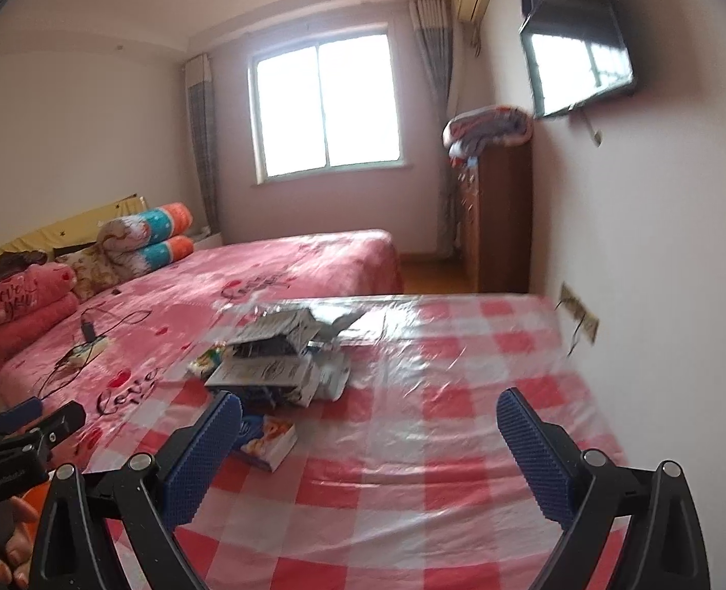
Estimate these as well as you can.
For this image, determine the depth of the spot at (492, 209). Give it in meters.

From where the picture was taken, the spot at (492, 209) is about 1.51 meters away.

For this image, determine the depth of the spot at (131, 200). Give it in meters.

From where the picture was taken, the spot at (131, 200) is about 2.09 meters away.

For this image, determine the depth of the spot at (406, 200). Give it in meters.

From where the picture was taken, the spot at (406, 200) is about 2.65 meters away.

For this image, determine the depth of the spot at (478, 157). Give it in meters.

From where the picture was taken, the spot at (478, 157) is about 1.41 meters away.

